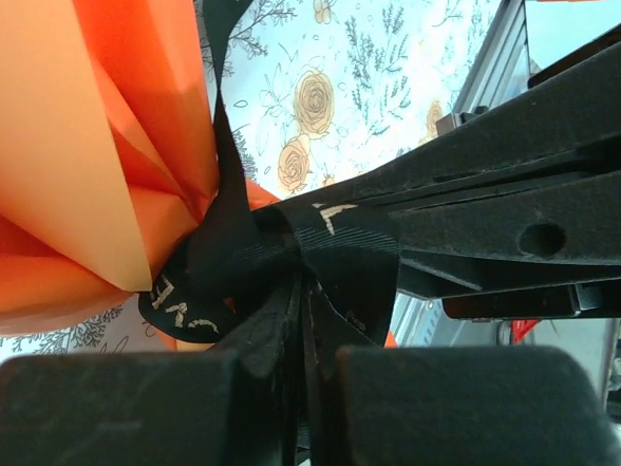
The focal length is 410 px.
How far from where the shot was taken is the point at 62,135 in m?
0.073

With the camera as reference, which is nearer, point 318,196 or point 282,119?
point 318,196

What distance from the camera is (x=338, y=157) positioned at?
0.891 ft

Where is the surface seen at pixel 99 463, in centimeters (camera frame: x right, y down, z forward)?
(-1.5, 1.6, 2.8)

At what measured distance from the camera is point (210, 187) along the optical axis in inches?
5.36

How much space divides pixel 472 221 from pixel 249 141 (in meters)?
0.136

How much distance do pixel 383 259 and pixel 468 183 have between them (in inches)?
1.09

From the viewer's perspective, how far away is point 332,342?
8.4cm

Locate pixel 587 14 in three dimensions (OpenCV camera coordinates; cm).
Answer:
(36.3, -28.7, 54.7)

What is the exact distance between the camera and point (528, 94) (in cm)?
9.8

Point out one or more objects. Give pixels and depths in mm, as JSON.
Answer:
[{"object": "ribbon", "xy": [349, 245], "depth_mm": 103}]

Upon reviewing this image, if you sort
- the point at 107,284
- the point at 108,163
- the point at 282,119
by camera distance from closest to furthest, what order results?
the point at 108,163 → the point at 107,284 → the point at 282,119

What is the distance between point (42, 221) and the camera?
3.43 inches

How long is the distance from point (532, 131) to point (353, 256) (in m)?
0.051

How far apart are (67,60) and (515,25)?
0.634 m

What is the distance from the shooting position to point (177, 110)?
0.118 metres

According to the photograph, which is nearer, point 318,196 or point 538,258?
point 538,258

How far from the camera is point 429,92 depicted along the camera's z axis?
14.48 inches
